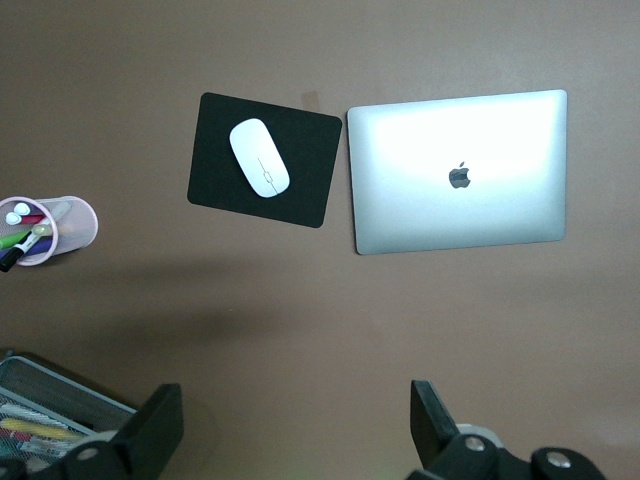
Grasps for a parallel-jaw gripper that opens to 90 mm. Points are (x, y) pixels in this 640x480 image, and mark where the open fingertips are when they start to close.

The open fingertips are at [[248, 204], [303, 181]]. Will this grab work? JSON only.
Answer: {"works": false, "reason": "off_balance"}

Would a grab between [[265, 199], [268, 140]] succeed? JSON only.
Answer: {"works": false, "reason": "finger_hits_object"}

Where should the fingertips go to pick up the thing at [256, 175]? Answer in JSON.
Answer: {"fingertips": [[237, 169], [283, 146]]}

